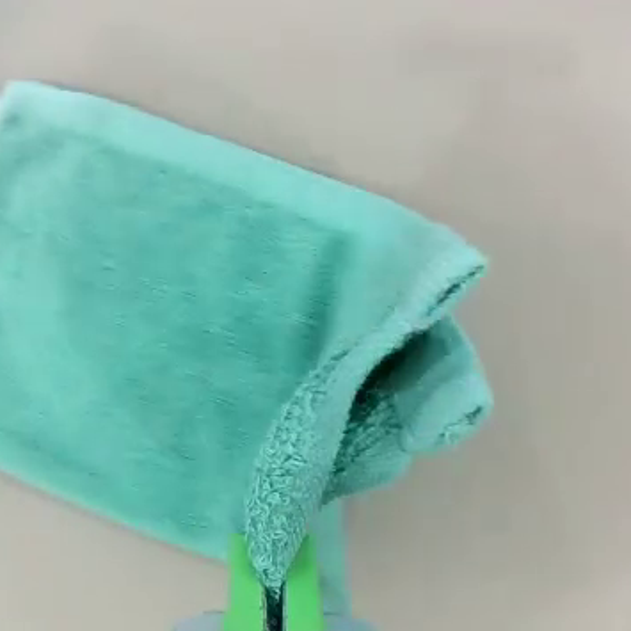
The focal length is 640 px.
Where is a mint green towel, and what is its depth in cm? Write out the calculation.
Pixel: (192, 335)
Opposite edges: (144, 532), (277, 162)
Size in pixels = √((277 − 144)² + (532 − 162)²) = 393 px
Physical size ≈ 17.9 cm
Distance from the camera = focal length × physical size ÷ size in pixels = 640 × 17.9 ÷ 393 = 29.2 cm
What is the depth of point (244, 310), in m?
0.280
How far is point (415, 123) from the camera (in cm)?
27.3
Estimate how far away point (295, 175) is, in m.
0.273
